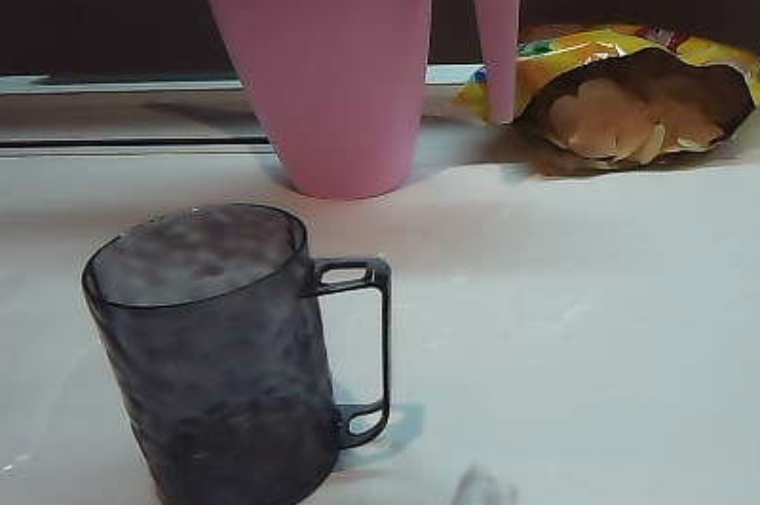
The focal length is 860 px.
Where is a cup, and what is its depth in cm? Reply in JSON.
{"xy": [221, 359], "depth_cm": 29.0}
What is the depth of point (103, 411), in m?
0.390
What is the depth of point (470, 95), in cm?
60.4
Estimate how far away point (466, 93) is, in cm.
60.4
